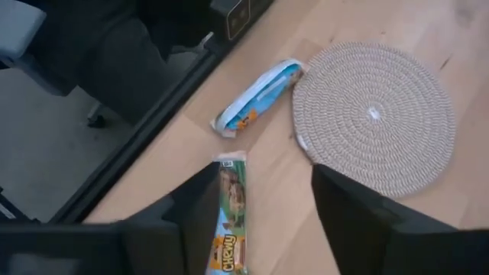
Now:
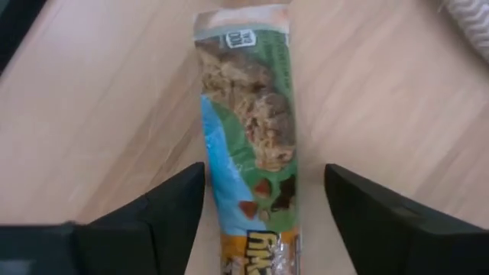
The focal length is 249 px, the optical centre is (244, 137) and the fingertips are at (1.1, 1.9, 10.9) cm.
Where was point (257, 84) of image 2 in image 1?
[232, 179]
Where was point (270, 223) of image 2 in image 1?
[233, 232]
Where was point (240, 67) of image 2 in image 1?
[226, 173]
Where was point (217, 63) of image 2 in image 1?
[219, 171]
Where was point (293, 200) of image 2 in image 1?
[242, 224]
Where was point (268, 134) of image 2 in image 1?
[235, 198]
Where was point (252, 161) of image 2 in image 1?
[229, 208]
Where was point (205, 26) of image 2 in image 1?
[216, 158]
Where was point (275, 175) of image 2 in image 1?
[236, 213]
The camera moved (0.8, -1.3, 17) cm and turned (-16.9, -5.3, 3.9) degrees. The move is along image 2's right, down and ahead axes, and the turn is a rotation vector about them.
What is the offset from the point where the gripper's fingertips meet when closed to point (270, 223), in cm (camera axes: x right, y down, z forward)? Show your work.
In image 1: (233, 232)
Lens distortion: small
Corrected for the turn = (233, 232) rotated by (16.9, 5.3, -3.9) degrees = (260, 154)
Parallax in y = 154 - 223 = -69 px
Pixels from centre = 154 - 137 = 17 px
Depth = (focal length × move down - pixels from centre × move ahead) / parallax = (249 × (-1.3) - 17 × 17) / (-69) = (-323.7 - 289) / (-69) = -612.7 / (-69) = 8.9 cm
Right of the camera = (x - centre x) × depth / focal length = (270 - 244) × 8.9 / 249 = 0.9 cm
Down from the camera = (y - centre y) × depth / focal length = (223 - 137) × 8.9 / 249 = 3.1 cm
Offset = (right, down, depth) - fingertips = (0.9, 3.1, 8.9) - (1.1, 1.9, 10.9) = (-0.2, 1.2, -2.0) cm
Between the fingers? yes
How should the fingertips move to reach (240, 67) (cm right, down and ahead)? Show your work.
In image 1: (226, 173)
Lens distortion: small, but the shift is too small to rely on once the turn is undone
Depth by eye ≈ 9.1 cm
Right of the camera = (x - centre x) × depth / focal length = (240 - 244) × 9.1 / 249 = -0.1 cm
Down from the camera = (y - centre y) × depth / focal length = (67 - 137) × 9.1 / 249 = -2.6 cm
Offset = (right, down, depth) - fingertips = (-0.1, -2.6, 9.1) - (1.1, 1.9, 10.9) = (-1.2, -4.5, -1.8) cm
Between the fingers? no
